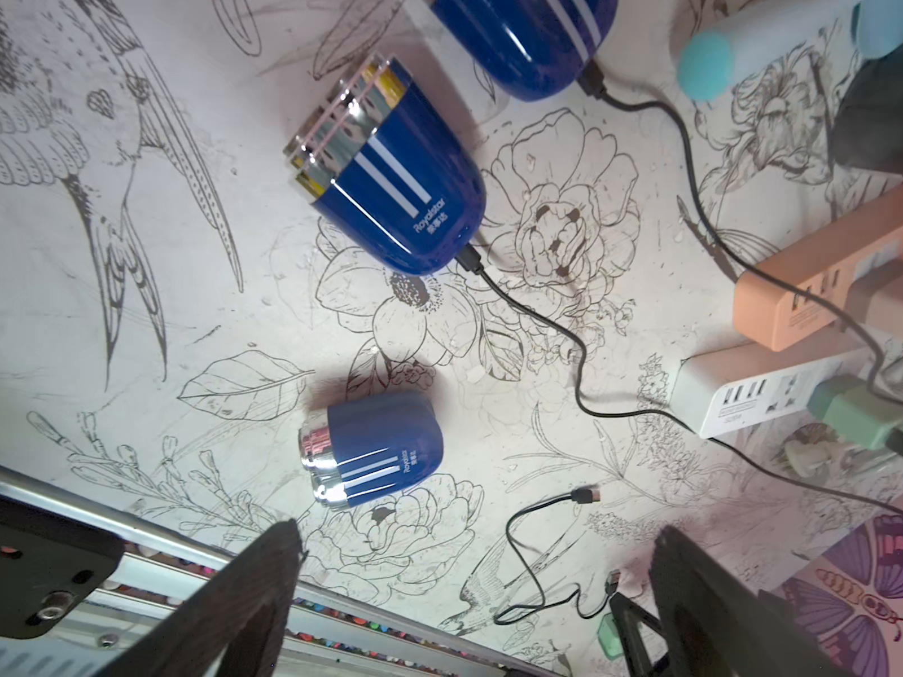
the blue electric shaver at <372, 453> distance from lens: 18.6 cm.
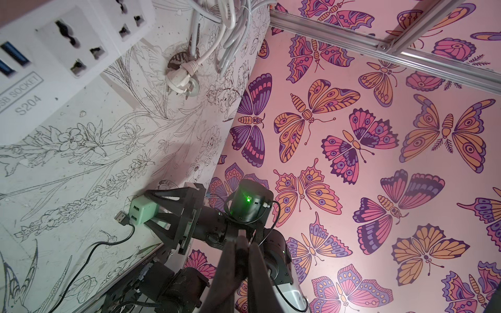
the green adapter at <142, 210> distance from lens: 29.2 cm.
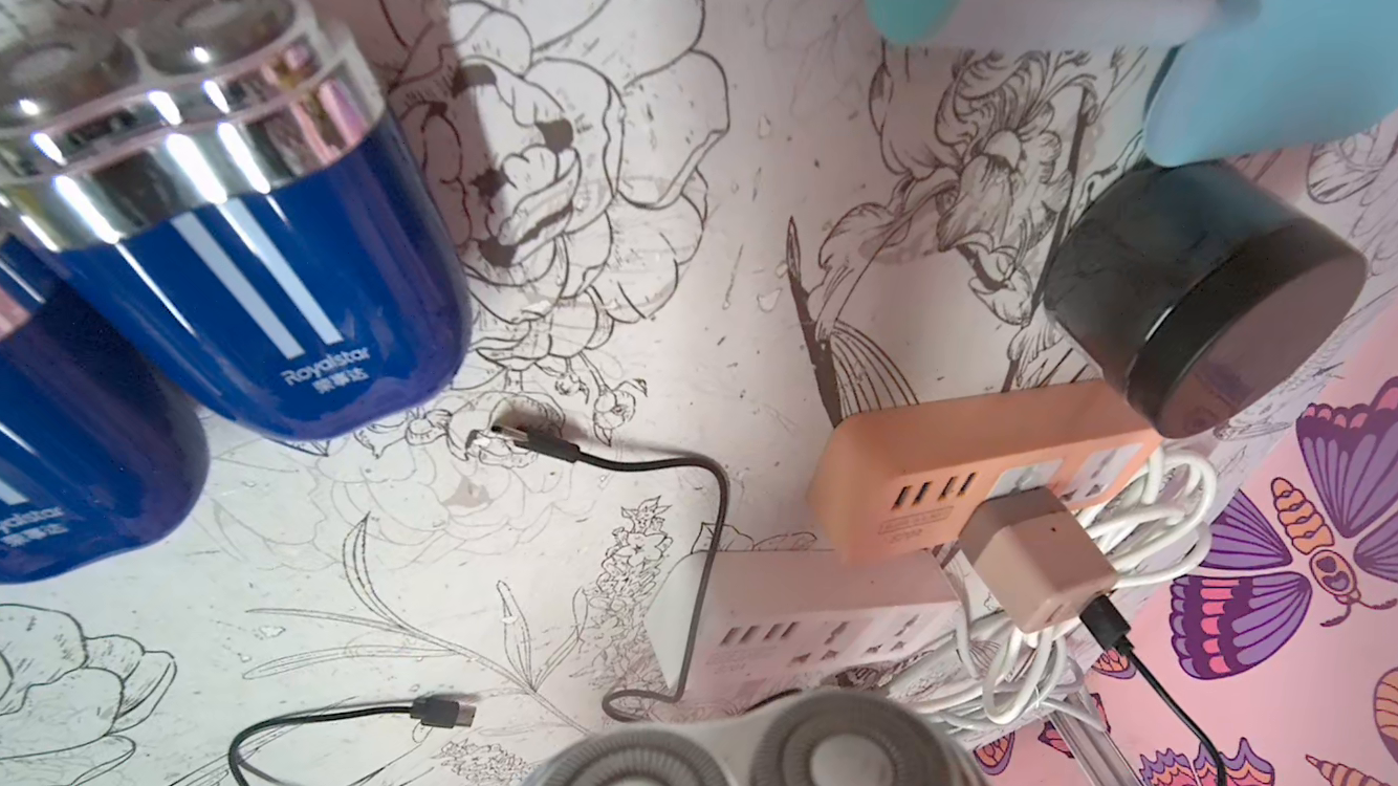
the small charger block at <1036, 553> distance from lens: 27.0 cm.
